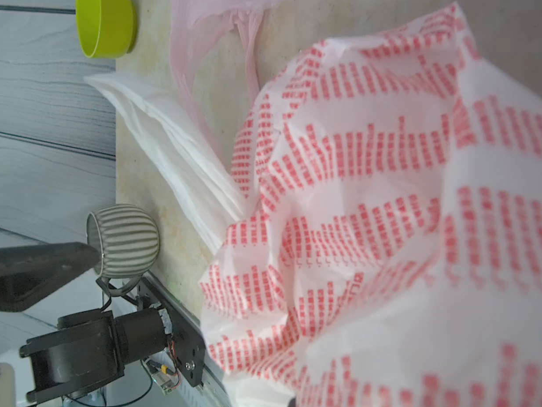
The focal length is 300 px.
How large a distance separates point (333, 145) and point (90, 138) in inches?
23.90

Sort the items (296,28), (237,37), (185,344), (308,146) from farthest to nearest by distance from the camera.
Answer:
(185,344)
(237,37)
(296,28)
(308,146)

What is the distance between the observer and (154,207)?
47.6cm

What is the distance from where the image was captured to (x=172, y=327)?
0.43 m

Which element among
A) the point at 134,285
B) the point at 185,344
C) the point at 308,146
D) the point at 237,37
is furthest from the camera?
the point at 134,285

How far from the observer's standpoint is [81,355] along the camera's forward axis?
0.35 m

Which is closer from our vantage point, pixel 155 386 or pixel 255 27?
pixel 255 27

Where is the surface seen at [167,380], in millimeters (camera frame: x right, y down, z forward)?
(-154, 251, 450)

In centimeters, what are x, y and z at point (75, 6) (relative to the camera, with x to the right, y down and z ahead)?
(-27.8, -26.2, 49.8)

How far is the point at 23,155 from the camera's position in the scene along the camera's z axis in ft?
1.79

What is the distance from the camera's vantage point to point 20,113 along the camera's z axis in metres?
0.53

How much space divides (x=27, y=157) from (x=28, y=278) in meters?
0.46

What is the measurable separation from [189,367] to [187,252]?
14.0 centimetres

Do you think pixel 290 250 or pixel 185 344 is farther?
pixel 185 344

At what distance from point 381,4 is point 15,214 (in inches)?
25.12

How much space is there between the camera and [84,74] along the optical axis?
21.85 inches

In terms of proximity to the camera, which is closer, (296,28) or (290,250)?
(290,250)

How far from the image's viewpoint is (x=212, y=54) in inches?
13.29

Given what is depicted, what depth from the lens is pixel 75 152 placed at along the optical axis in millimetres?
577

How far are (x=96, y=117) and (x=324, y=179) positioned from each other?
599 millimetres

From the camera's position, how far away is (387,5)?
0.19 metres

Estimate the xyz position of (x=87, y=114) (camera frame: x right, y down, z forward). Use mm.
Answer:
(-310, -138, 570)

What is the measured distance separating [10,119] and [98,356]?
38.7 centimetres
